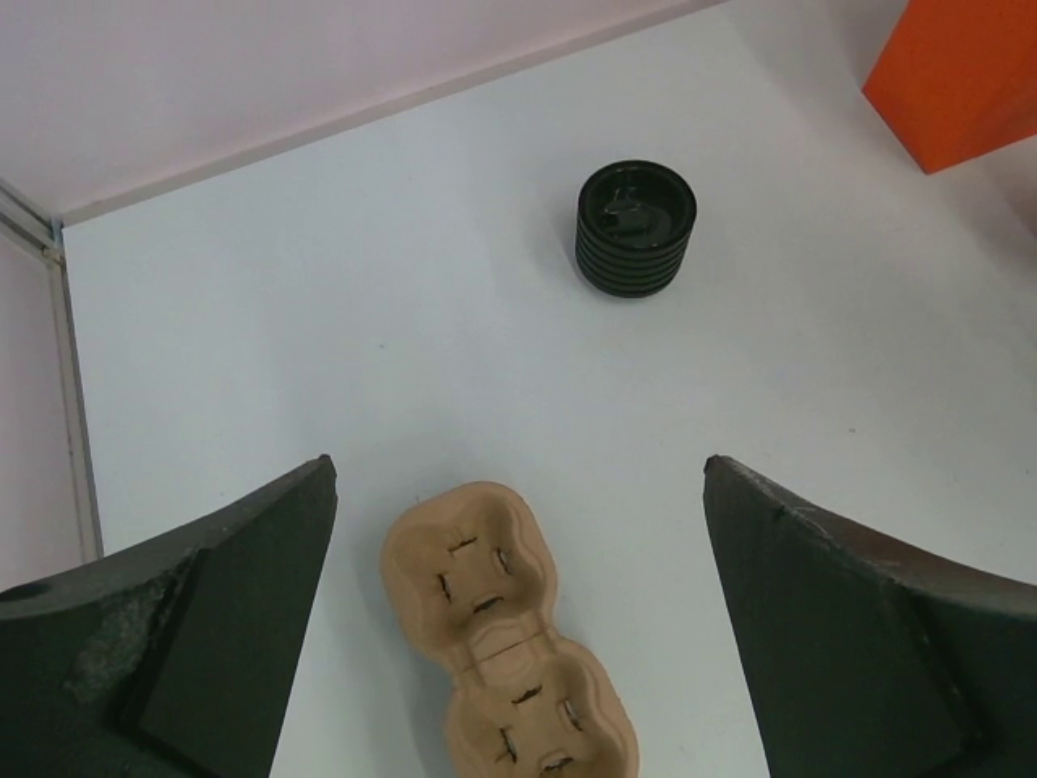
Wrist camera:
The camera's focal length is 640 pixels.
Measure the width of the black cup from the image. Answer in millimetres.
Answer:
86
please estimate depth for the brown pulp tray
Answer in millimetres.
Answer:
444
i need the depth for the black cup
Answer in millimetres.
Answer:
505
